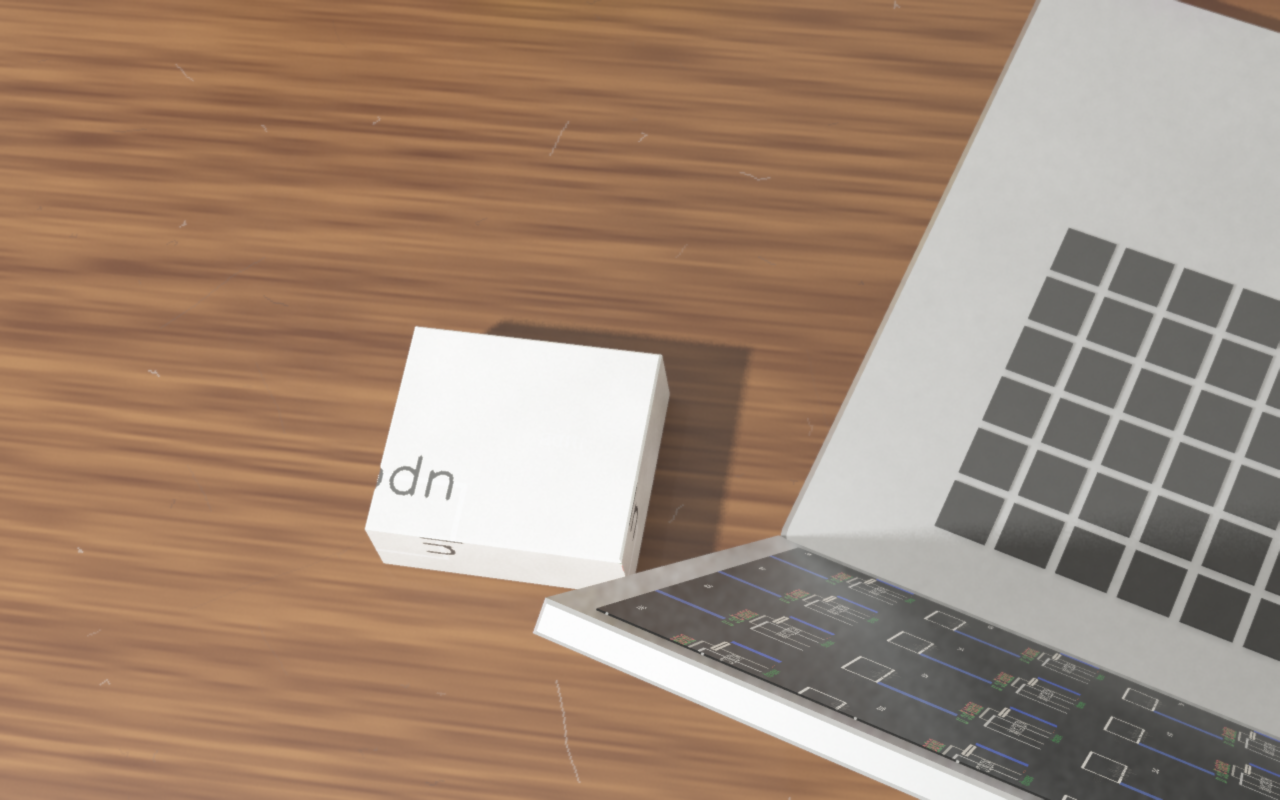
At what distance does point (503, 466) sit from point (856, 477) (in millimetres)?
107

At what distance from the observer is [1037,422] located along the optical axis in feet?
2.182

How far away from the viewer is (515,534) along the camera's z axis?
0.649 metres

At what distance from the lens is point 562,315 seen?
28.06 inches

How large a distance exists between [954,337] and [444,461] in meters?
0.163

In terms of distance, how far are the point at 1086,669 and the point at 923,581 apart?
5.9 centimetres

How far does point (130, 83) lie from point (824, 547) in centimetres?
30.5

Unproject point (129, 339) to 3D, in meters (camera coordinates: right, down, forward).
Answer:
(-0.169, -0.020, 0.725)

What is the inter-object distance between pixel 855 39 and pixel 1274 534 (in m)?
0.224

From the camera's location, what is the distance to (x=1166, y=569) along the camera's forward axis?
64.1cm

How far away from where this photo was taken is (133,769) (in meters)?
0.659

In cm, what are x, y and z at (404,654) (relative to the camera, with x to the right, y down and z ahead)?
(-7.2, 7.8, 66.7)

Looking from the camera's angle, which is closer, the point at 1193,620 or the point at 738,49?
the point at 1193,620

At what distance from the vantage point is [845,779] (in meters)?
0.636

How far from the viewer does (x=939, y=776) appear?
1.415 feet

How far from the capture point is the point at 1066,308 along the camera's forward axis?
68.1 centimetres

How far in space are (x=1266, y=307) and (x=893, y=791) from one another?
190 millimetres

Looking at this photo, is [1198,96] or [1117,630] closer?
[1117,630]

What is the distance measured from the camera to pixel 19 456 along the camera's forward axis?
0.710 m

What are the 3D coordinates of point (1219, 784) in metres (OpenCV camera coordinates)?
(0.136, 0.090, 0.512)

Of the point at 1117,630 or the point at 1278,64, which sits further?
the point at 1278,64
